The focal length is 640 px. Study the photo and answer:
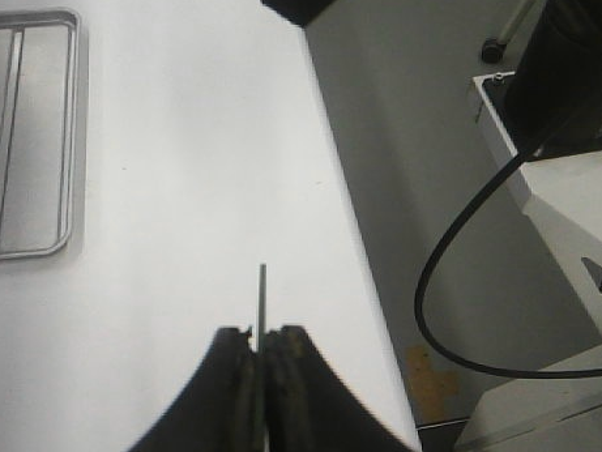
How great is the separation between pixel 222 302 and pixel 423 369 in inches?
37.52

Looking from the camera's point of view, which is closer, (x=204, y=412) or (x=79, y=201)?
(x=204, y=412)

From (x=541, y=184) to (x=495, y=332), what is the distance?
3.030 ft

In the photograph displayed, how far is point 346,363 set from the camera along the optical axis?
0.364 metres

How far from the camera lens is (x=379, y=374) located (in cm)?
36.2

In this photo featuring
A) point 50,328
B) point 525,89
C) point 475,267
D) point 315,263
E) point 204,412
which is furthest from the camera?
point 475,267

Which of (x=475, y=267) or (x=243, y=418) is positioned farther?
(x=475, y=267)

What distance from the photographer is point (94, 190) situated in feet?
1.383

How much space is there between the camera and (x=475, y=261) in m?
1.411

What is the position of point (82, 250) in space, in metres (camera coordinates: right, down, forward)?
(-0.137, 0.015, 0.394)

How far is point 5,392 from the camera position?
13.38 inches

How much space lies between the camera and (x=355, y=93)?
1705 mm

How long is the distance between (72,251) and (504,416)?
0.673 m

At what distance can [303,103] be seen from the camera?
479 millimetres

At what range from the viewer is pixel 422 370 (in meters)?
1.260

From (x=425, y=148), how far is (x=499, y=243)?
0.310 m

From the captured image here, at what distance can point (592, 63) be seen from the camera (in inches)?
15.71

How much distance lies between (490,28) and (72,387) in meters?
1.803

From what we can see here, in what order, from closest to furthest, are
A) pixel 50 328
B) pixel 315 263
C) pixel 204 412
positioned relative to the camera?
pixel 204 412, pixel 50 328, pixel 315 263

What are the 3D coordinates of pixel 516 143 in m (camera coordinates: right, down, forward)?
(0.152, -0.059, 0.468)

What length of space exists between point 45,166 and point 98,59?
113mm

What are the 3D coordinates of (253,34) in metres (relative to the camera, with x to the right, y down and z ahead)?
(-0.038, -0.156, 0.521)

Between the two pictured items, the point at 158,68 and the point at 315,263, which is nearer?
the point at 315,263
